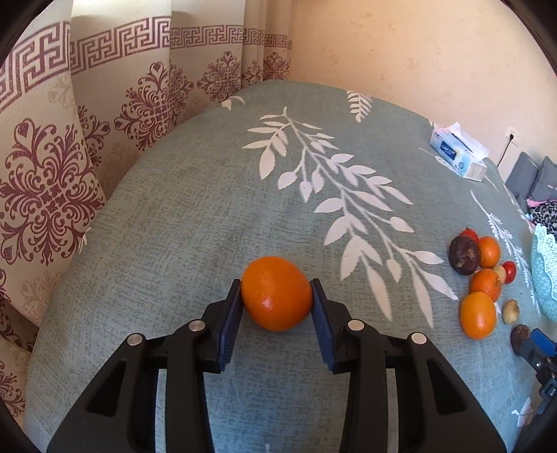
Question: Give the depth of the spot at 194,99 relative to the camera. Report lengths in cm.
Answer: 39.0 cm.

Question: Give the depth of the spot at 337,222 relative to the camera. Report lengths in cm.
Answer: 18.3 cm.

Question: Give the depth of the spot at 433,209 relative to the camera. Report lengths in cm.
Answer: 21.3 cm.

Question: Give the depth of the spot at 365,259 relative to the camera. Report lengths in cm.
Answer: 16.0 cm.

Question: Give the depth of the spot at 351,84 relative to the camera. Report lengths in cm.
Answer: 85.3 cm.

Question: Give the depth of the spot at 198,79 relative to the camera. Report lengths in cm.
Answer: 36.4 cm.

